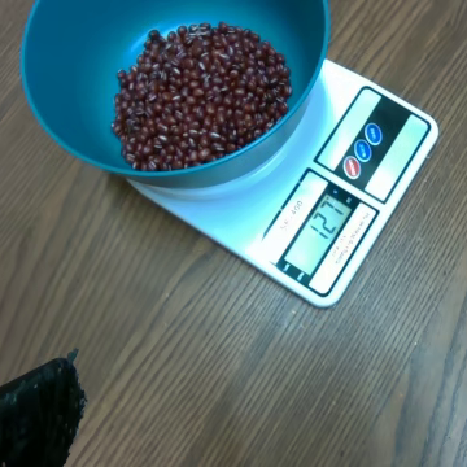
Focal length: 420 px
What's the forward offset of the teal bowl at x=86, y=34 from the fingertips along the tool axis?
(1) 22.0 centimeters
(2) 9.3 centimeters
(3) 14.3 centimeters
1
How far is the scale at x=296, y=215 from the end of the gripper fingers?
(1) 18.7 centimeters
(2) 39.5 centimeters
1
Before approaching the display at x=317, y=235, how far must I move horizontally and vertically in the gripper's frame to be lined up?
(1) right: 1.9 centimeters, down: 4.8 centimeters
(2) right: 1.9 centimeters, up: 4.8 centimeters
1
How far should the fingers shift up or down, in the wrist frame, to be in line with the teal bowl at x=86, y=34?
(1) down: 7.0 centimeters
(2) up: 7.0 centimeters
2
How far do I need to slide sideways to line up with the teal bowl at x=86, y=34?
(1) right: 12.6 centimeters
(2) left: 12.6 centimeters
2
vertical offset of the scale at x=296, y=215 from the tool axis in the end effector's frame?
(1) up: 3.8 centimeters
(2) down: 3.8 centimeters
2
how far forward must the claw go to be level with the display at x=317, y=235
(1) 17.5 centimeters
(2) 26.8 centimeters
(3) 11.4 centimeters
1
